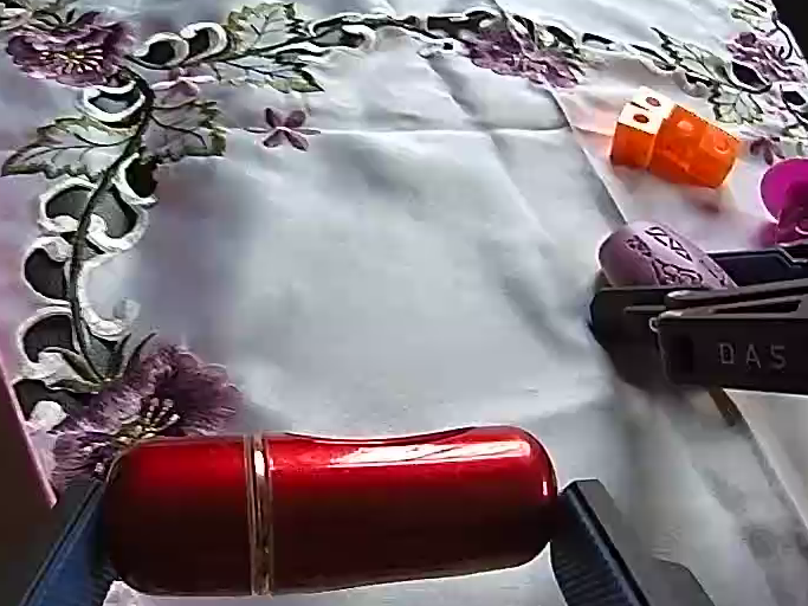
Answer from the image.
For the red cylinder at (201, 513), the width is 0.9 inches.
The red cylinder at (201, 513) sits 4.1 inches from the camera.
